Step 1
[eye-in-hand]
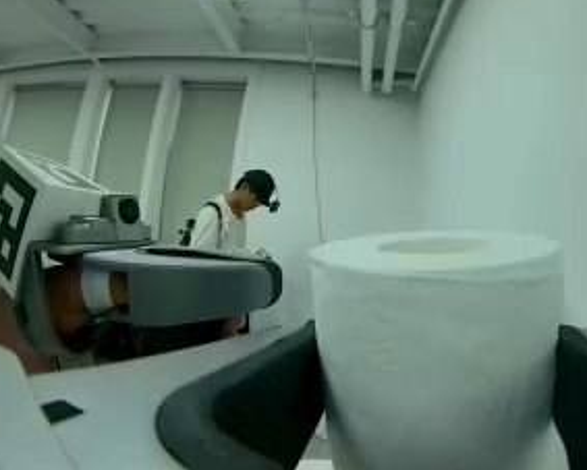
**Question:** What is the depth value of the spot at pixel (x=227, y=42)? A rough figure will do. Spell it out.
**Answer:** Two hundred forty-seven centimetres

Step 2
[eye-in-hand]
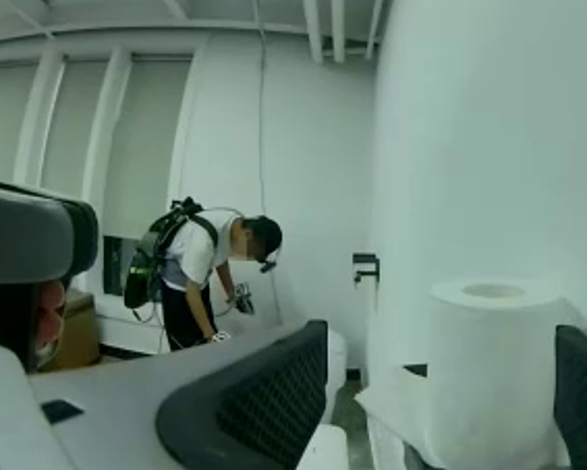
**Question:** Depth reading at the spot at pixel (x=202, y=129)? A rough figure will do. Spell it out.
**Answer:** Two hundred sixty-three centimetres

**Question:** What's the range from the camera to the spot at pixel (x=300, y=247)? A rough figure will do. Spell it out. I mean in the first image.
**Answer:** Two hundred seventy-one centimetres

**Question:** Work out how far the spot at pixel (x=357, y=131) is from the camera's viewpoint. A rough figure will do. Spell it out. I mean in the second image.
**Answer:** Two hundred forty-two centimetres

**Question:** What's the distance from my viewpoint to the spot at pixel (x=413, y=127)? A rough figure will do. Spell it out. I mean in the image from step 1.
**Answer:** Two hundred fifty centimetres

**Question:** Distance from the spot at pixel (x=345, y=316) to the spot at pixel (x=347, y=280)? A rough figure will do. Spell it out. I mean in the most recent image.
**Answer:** Twenty-eight centimetres

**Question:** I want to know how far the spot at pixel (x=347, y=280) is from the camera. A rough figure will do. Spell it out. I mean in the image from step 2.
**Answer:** Two hundred forty-five centimetres

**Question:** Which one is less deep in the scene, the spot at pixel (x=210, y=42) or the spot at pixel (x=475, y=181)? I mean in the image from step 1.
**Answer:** The spot at pixel (x=475, y=181)

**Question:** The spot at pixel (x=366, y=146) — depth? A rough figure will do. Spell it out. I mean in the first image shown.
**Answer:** Two hundred sixty centimetres

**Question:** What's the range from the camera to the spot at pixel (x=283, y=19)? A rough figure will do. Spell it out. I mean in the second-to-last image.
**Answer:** Two hundred thirty-one centimetres

